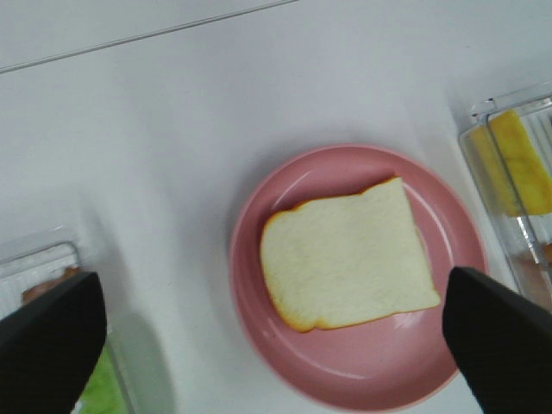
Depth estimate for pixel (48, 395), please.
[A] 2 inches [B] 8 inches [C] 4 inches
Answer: C
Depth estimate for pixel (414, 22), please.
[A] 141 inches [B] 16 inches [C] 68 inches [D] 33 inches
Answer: B
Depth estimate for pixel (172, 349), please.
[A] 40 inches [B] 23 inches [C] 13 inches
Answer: C
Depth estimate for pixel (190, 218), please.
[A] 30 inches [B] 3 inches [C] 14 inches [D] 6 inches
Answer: C
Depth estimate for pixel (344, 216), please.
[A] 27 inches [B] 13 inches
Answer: B
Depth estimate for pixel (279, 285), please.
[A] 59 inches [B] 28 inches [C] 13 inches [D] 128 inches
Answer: C
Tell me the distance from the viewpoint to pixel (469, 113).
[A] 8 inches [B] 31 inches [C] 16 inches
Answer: C
